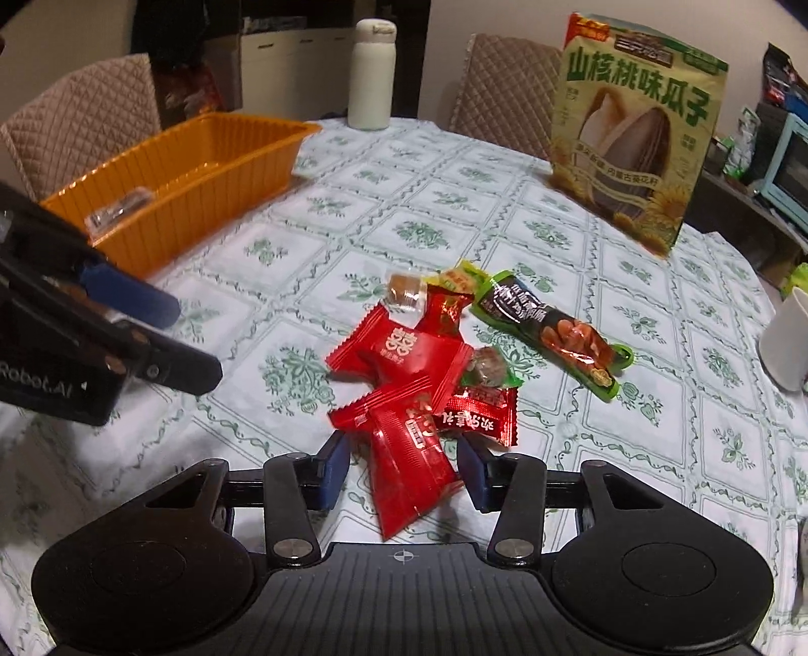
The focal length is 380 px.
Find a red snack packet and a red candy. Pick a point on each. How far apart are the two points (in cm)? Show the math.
Red snack packet: at (383, 351), depth ~ 19.4 cm
Red candy: at (410, 470), depth ~ 15.2 cm
Difference across the image ~ 5.1 cm
Depth difference = 19.4 - 15.2 = 4.2 cm
Straight-line distance = sqrt(difference across the image**2 + depth difference**2) = sqrt(5.1**2 + 4.2**2) = 6.6 cm
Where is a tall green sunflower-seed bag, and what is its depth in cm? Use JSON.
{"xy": [638, 96], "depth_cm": 27.1}
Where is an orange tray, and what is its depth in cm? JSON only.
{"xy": [197, 160], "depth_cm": 38.8}
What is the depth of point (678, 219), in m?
0.32
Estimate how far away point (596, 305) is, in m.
0.28
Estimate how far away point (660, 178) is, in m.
0.31
